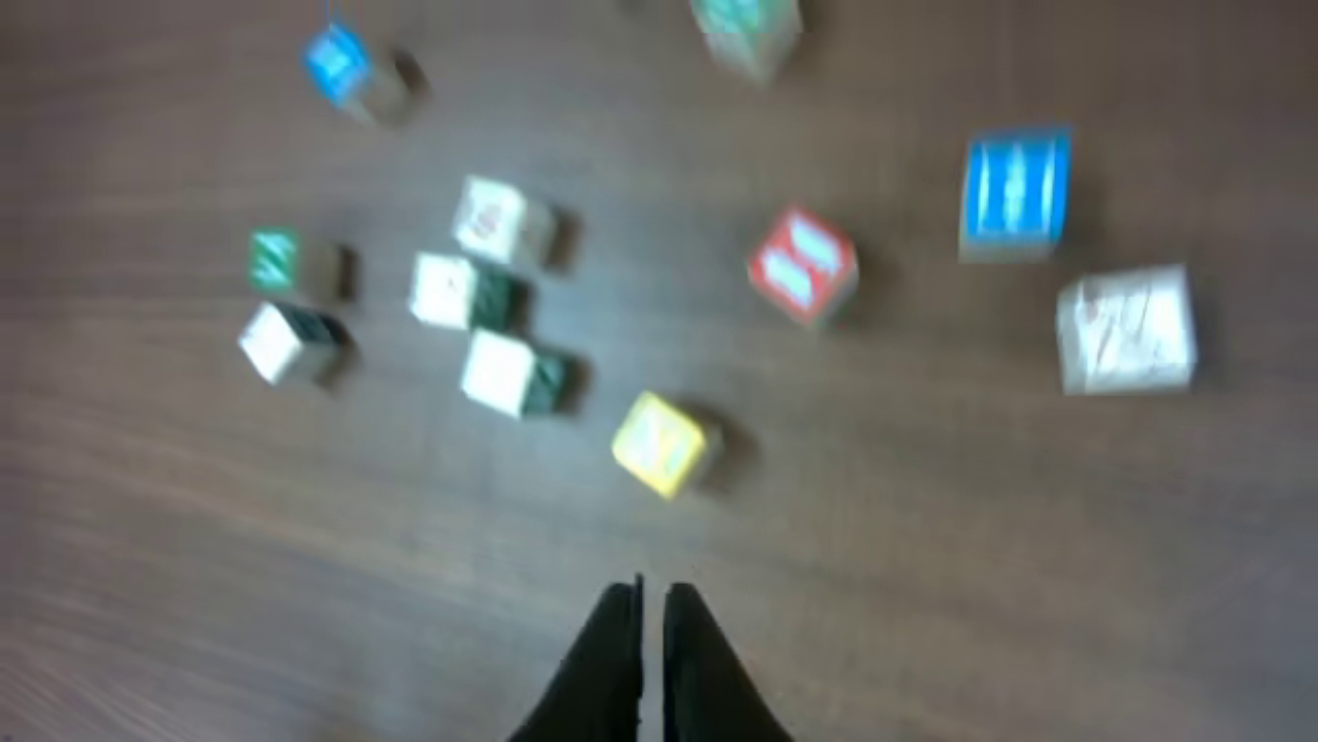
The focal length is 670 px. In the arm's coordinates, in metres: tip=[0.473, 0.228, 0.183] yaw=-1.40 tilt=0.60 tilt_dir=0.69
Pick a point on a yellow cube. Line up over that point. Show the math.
Yellow cube: pixel (666, 446)
Where the gripper would land: (805, 493)
Gap right in the image: about -0.051 m
Gap up in the image: about 0.019 m
Image right, in the arm's axes = (cos(yaw), sin(yaw)) = (cos(-1.40), sin(-1.40)) = (0.170, -0.985)
Image up, in the arm's axes = (-sin(yaw), cos(yaw)) = (0.985, 0.170)
Move = gap right * image right + gap up * image up = -0.051 * (0.170, -0.985) + 0.019 * (0.985, 0.170) = (0.010, 0.053) m
Goal = tip + move = (0.473, 0.228) + (0.010, 0.053) = (0.483, 0.281) m
Length of the move = sqrt(0.010^2 + 0.053^2) = 0.054 m
Already lined up (within 0.02 m)? 0.054 >= 0.02, so no
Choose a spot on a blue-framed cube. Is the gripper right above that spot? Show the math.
Blue-framed cube: pixel (1018, 167)
Where the gripper would land: (805, 493)
Gap right in the image: about 0.078 m
Gap up in the image: about 0.115 m
Image right, in the arm's axes = (cos(yaw), sin(yaw)) = (cos(-1.40), sin(-1.40)) = (0.170, -0.985)
Image up, in the arm's axes = (-sin(yaw), cos(yaw)) = (0.985, 0.170)
Move = gap right * image right + gap up * image up = 0.078 * (0.170, -0.985) + 0.115 * (0.985, 0.170) = (0.127, -0.057) m
Goal = tip + move = (0.473, 0.228) + (0.127, -0.057) = (0.600, 0.171) m
Length of the move = sqrt(0.127^2 + (-0.057)^2) = 0.139 m
Lined up (within 0.02 m)? 0.139 >= 0.02, so no
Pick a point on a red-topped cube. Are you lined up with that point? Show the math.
Red-topped cube: pixel (804, 266)
Where the gripper would land: (805, 493)
Gap right in the image: about 0.005 m
Gap up in the image: about 0.086 m
Image right, in the arm's axes = (cos(yaw), sin(yaw)) = (cos(-1.40), sin(-1.40)) = (0.170, -0.985)
Image up, in the arm's axes = (-sin(yaw), cos(yaw)) = (0.985, 0.170)
Move = gap right * image right + gap up * image up = 0.005 * (0.170, -0.985) + 0.086 * (0.985, 0.170) = (0.086, 0.010) m
Goal = tip + move = (0.473, 0.228) + (0.086, 0.010) = (0.559, 0.238) m
Length of the move = sqrt(0.086^2 + 0.010^2) = 0.087 m
Lined up (within 0.02 m)? 0.087 >= 0.02, so no
